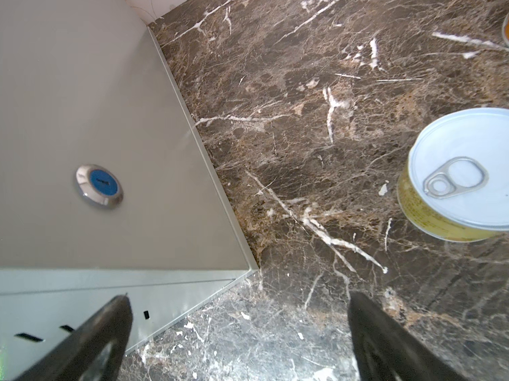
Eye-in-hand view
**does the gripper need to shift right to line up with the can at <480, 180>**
yes

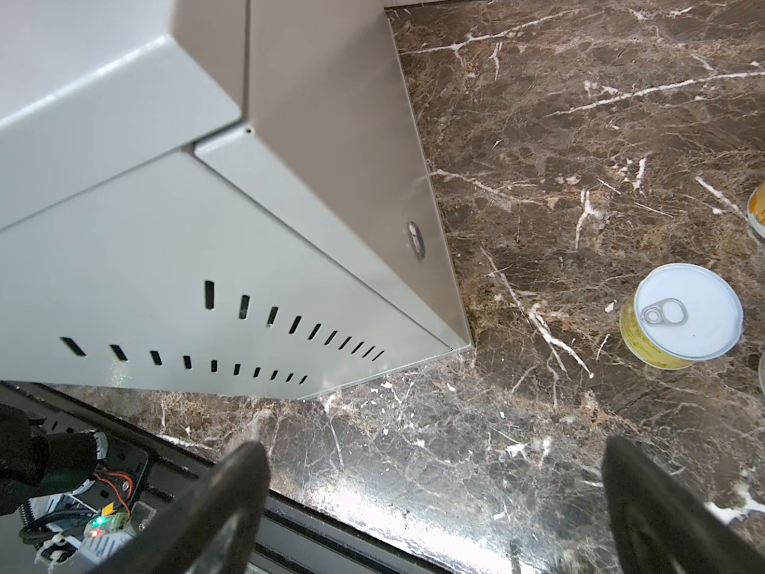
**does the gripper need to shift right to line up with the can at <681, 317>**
yes

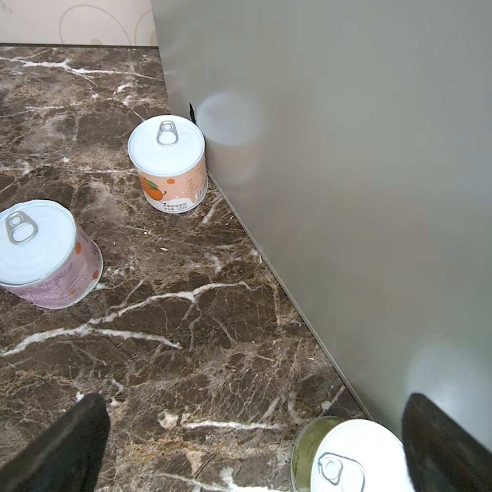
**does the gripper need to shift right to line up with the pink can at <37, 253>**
no

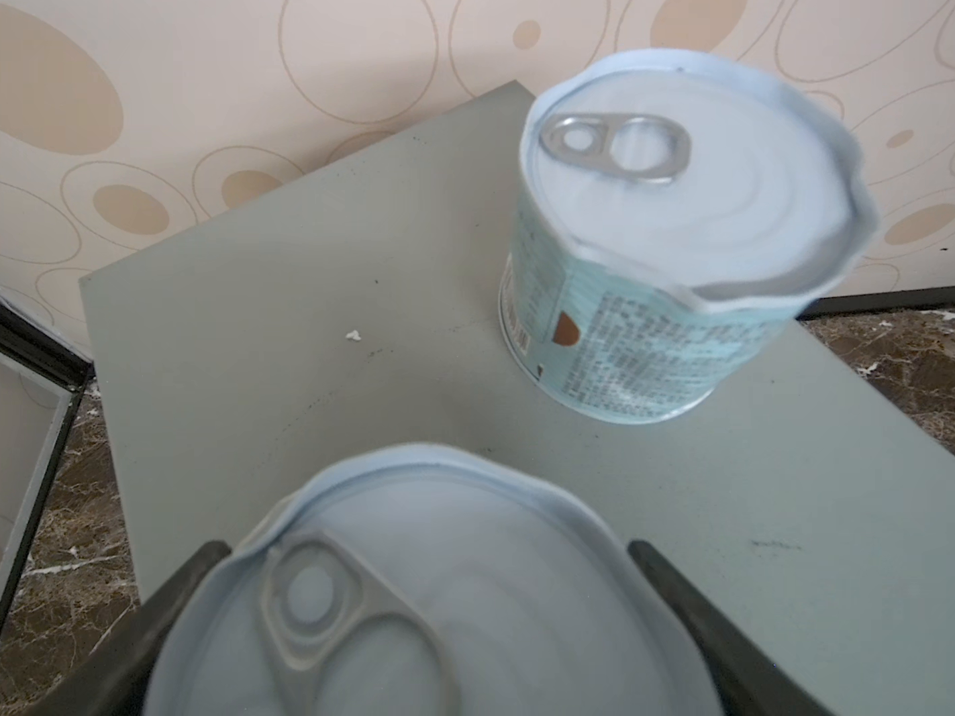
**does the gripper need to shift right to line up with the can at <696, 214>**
yes

